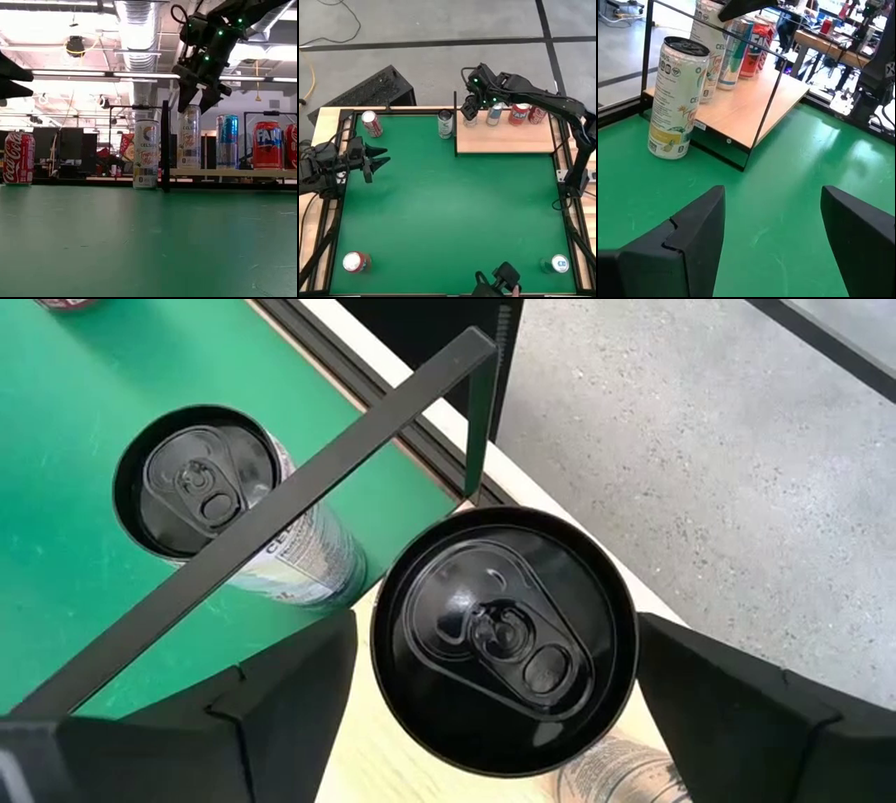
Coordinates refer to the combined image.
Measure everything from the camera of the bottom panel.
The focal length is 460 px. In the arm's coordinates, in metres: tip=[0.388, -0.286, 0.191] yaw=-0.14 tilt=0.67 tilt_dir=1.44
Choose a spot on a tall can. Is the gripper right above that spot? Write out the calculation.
Tall can: pixel (506, 642)
Spot straight below the gripper: (496, 631)
Error right in the picture ~ 0.001 m
Error up in the picture ~ -0.005 m
Picture right, in the arm's axes = (cos(yaw), sin(yaw)) = (cos(-0.14), sin(-0.14)) = (0.990, -0.140)
Picture up, in the arm's axes = (-sin(yaw), cos(yaw)) = (0.140, 0.990)
Move = error right * picture right + error up * picture up = 0.001 * (0.990, -0.140) + (-0.005) * (0.140, 0.990) = (0.000, -0.005) m
New position = tip + move = (0.388, -0.286) + (0.000, -0.005) = (0.388, -0.291) m
Distance to move = sqrt(0.000**2 + (-0.005)**2) = 0.005 m
Lined up (within 0.02 m)? 0.005 < 0.02, so yes
